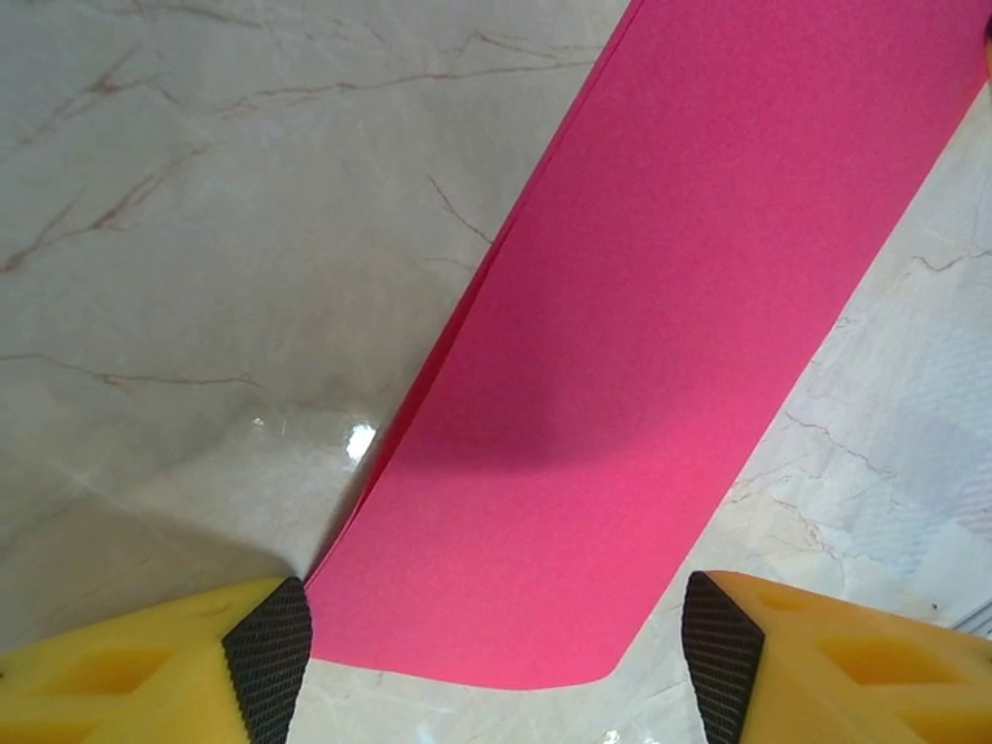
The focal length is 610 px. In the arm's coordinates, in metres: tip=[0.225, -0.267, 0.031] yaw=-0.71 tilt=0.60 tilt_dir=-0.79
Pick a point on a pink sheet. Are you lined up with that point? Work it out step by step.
Pink sheet: at (735, 161)
Spot straight below the gripper: (441, 545)
Error right in the image ≈ 0.059 m
Error up in the image ≈ 0.057 m
Image right, in the arm's axes = (cos(yaw), sin(yaw)) = (cos(-0.71), sin(-0.71)) = (0.758, -0.652)
Image up, in the arm's axes = (-sin(yaw), cos(yaw)) = (0.652, 0.758)
Move = error right × image right + error up × image up = 0.059 × (0.758, -0.652) + 0.057 × (0.652, 0.758) = (0.082, 0.005) m
Goal = tip + move = (0.225, -0.267) + (0.082, 0.005) = (0.307, -0.262) m
Distance to move = √(0.082² + 0.005²) = 0.082 m
Lined up (within 0.02 m)? 0.082 ≥ 0.02, so no
